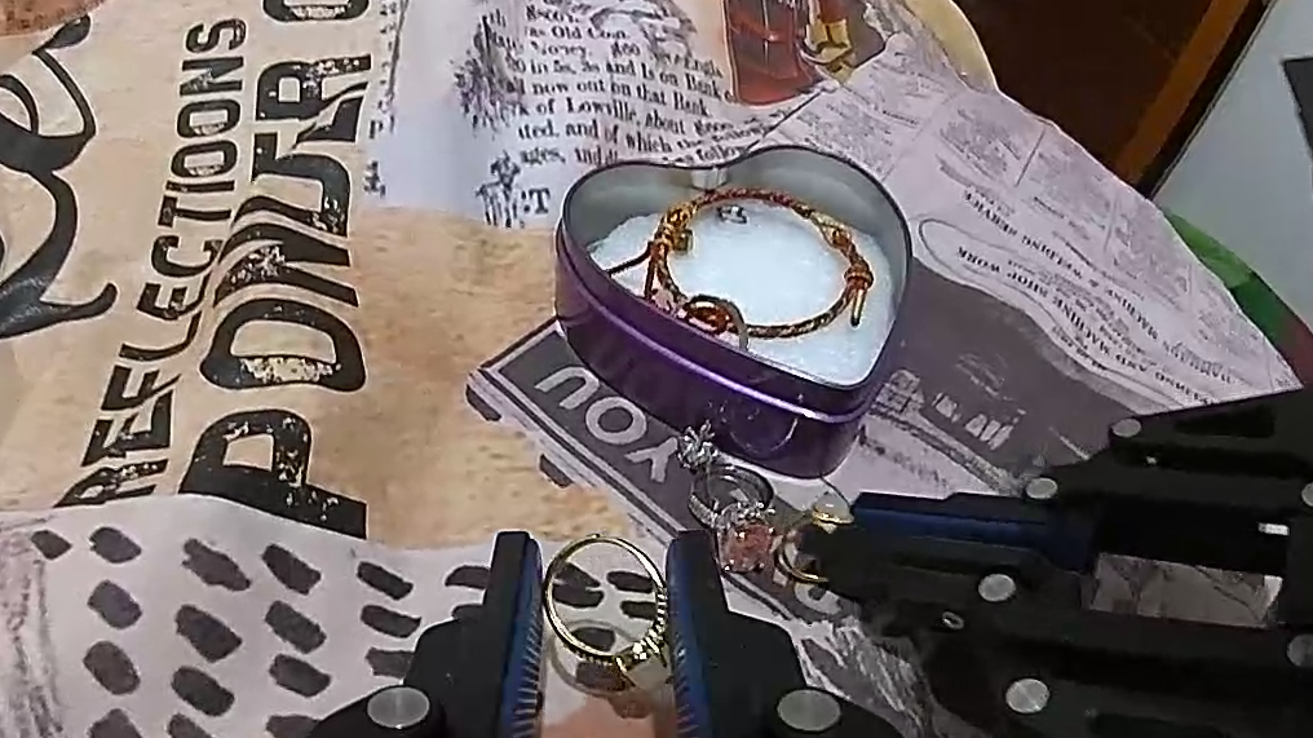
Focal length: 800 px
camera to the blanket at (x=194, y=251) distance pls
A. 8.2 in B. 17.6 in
A. 8.2 in
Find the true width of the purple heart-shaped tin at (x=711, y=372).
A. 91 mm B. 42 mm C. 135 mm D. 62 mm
A. 91 mm
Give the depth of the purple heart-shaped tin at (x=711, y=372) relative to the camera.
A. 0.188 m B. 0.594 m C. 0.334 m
A. 0.188 m
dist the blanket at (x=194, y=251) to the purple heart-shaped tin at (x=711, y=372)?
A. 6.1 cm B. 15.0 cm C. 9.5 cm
B. 15.0 cm
